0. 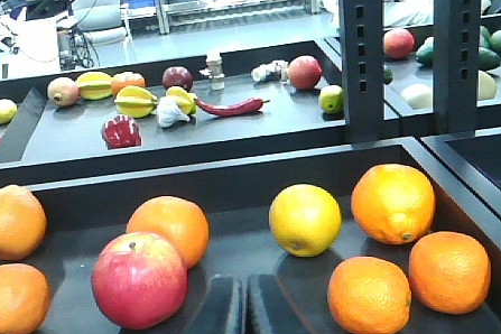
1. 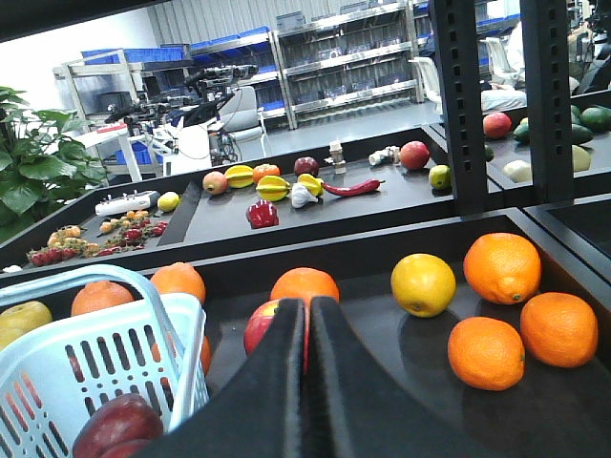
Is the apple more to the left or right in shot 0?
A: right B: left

B

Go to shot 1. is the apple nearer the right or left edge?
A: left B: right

B

